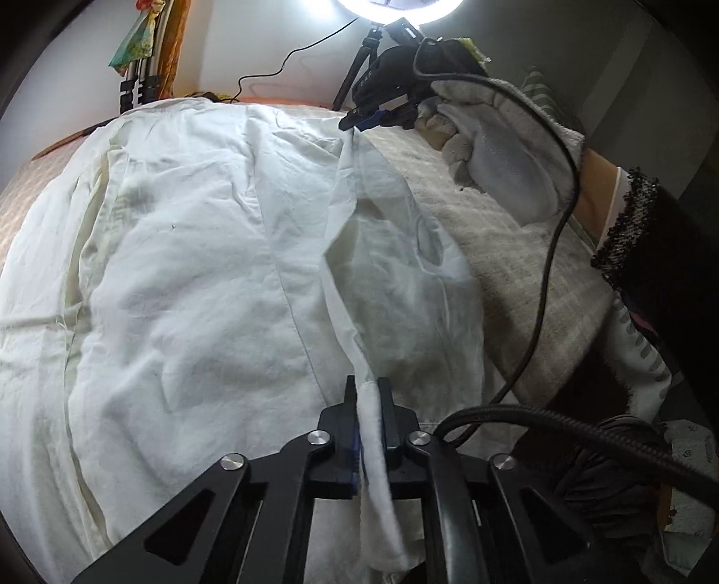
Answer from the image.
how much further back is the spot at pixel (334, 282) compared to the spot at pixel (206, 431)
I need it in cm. 6.0 cm
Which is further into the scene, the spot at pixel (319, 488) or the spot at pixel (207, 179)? The spot at pixel (207, 179)
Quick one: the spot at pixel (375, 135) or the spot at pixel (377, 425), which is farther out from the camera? The spot at pixel (375, 135)
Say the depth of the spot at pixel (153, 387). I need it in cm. 9.3 cm
